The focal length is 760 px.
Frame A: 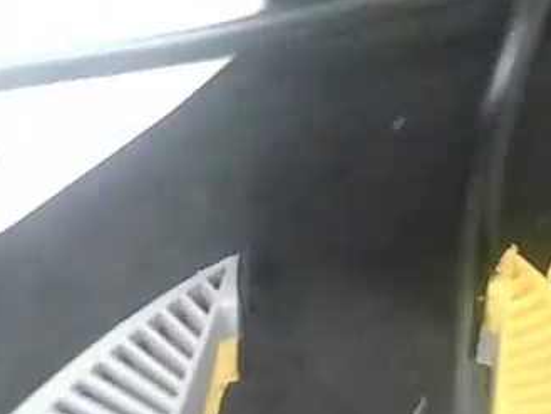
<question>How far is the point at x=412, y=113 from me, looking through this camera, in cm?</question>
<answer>About 11.9 centimeters</answer>
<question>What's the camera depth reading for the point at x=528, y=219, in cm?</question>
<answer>About 12.7 centimeters</answer>
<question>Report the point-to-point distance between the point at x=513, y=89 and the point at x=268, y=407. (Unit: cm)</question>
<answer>About 7.1 centimeters</answer>
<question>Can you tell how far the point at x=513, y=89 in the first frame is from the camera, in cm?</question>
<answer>About 11.8 centimeters</answer>
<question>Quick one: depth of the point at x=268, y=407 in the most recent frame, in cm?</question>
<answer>About 14.1 centimeters</answer>
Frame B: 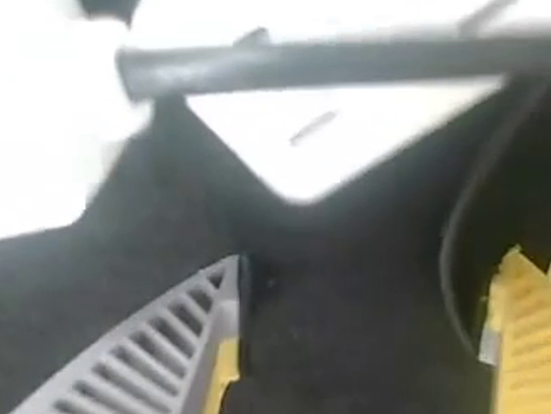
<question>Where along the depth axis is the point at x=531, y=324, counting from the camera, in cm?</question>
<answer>About 10.4 centimeters</answer>
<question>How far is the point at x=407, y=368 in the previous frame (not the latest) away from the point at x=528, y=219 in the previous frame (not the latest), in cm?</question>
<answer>About 3.5 centimeters</answer>
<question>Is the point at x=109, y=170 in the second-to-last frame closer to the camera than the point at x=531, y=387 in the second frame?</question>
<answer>No</answer>
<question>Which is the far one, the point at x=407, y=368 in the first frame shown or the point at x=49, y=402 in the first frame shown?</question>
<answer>The point at x=407, y=368 in the first frame shown</answer>
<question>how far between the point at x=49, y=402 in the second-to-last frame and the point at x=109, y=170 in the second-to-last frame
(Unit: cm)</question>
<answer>About 4.0 centimeters</answer>
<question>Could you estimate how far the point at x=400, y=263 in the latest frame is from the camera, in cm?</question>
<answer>About 11.7 centimeters</answer>
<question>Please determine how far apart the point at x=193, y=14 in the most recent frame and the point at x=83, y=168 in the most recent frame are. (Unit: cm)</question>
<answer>About 1.9 centimeters</answer>
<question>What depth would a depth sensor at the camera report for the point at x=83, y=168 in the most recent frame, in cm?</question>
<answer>About 7.6 centimeters</answer>
